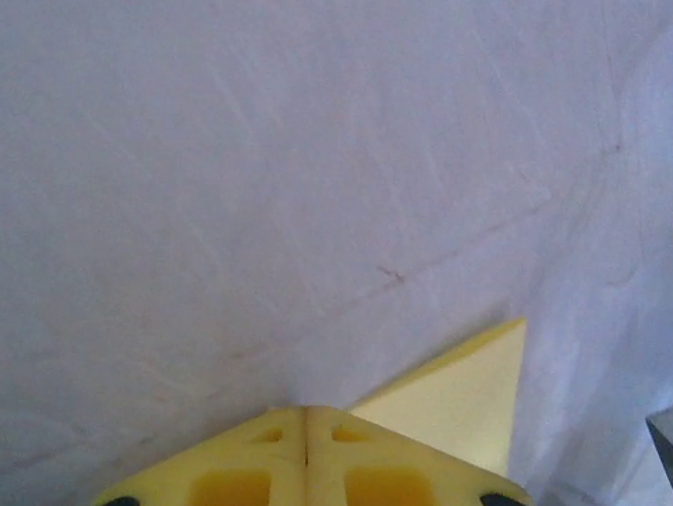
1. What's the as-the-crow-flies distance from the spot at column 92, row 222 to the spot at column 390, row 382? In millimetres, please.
71 mm
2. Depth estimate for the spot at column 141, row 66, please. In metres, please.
0.062 m
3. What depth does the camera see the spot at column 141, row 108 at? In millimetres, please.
64 mm
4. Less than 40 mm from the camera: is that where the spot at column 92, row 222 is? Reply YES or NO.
NO
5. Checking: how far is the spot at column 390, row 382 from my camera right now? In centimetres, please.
11.3 cm
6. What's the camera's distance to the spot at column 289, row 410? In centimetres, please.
8.8 cm
